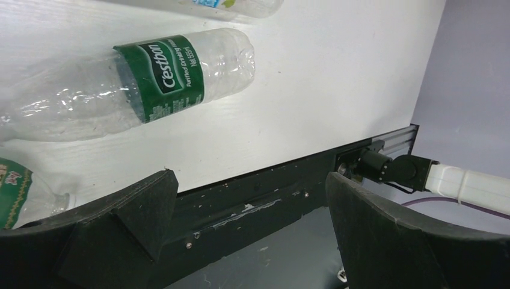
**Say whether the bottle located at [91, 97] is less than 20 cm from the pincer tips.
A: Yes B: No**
A

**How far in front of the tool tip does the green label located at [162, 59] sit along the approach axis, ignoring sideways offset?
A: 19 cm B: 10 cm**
B

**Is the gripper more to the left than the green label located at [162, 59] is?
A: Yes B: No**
B

